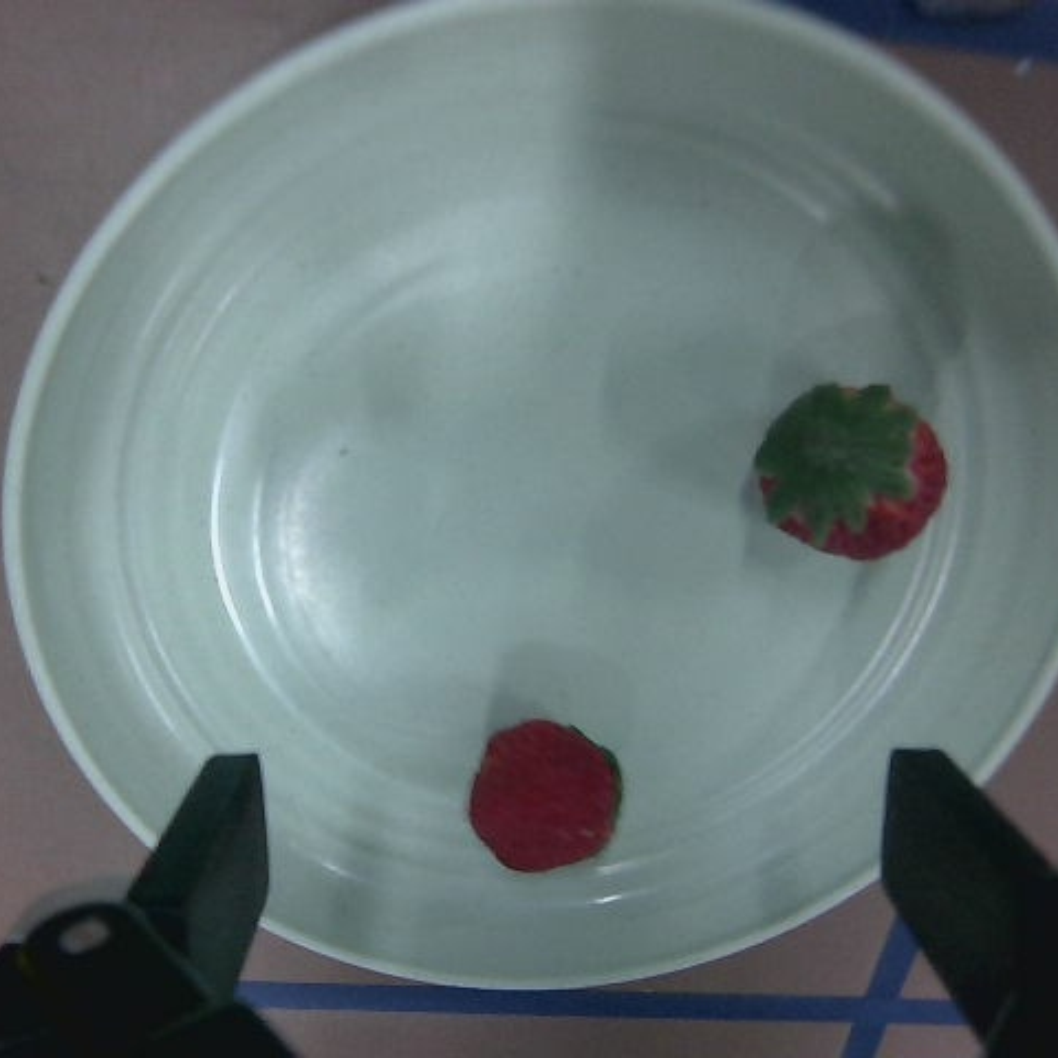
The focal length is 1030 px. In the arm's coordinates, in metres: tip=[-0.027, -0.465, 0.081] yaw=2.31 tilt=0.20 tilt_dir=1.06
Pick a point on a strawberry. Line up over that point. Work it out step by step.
Strawberry: at (849, 463)
Going straight down, the gripper lands at: (541, 607)
Gap right in the picture ~ 0.051 m
Gap up in the picture ~ 0.038 m
Picture right, in the arm's axes = (cos(yaw), sin(yaw)) = (cos(2.31), sin(2.31)) = (-0.674, 0.739)
Picture up, in the arm's axes = (-sin(yaw), cos(yaw)) = (-0.739, -0.674)
Move = gap right * picture right + gap up * picture up = 0.051 * (-0.674, 0.739) + 0.038 * (-0.739, -0.674) = (-0.062, 0.012) m
Goal = tip + move = (-0.027, -0.465) + (-0.062, 0.012) = (-0.089, -0.453) m
Distance to move = sqrt((-0.062)**2 + 0.012**2) = 0.063 m
Lined up to begin with (within 0.02 m)? 0.063 >= 0.02, so no
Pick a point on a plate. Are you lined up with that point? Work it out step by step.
Plate: at (408, 380)
Going straight down, the gripper lands at: (541, 607)
Gap right in the picture ~ -0.024 m
Gap up in the picture ~ 0.050 m
Picture right, in the arm's axes = (cos(yaw), sin(yaw)) = (cos(2.31), sin(2.31)) = (-0.674, 0.739)
Picture up, in the arm's axes = (-sin(yaw), cos(yaw)) = (-0.739, -0.674)
Move = gap right * picture right + gap up * picture up = -0.024 * (-0.674, 0.739) + 0.050 * (-0.739, -0.674) = (-0.021, -0.051) m
Goal = tip + move = (-0.027, -0.465) + (-0.021, -0.051) = (-0.048, -0.516) m
Distance to move = sqrt((-0.021)**2 + (-0.051)**2) = 0.055 m
Lined up (within 0.02 m)? 0.055 >= 0.02, so no
